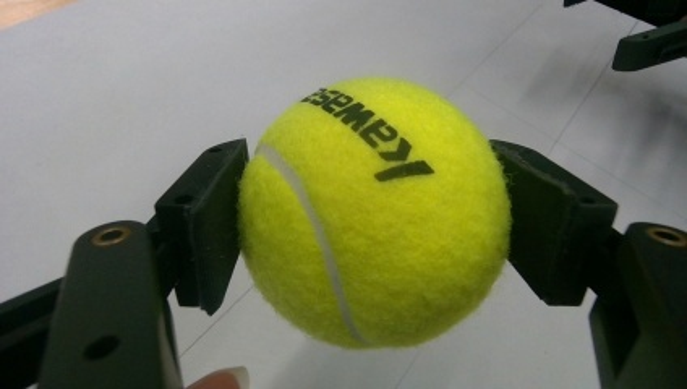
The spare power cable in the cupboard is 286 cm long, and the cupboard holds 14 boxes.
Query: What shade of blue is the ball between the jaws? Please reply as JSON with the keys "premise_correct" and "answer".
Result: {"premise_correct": false, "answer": "The ball is not blue; it is bright yellow-green."}
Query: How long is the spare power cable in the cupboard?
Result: The spare power cable is 286 cm long.
Query: Find the distance between the spot at <629, 308> and the camera.
Result: 6.8 cm
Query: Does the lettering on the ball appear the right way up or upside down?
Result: The lettering appears upside down.
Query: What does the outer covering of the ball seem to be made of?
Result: It seems to be covered in fuzzy felt.
Query: Answer this for the image: the spot at <268, 64> closer to the camera than the ball at pixel <373, 213>? Write 1 for yes and 0 for no.
Result: 0
Query: In terms of distance from the camera, does the spot at <405, 29> exceed the spot at <595, 240>? Write 1 for yes and 0 for no.
Result: 1
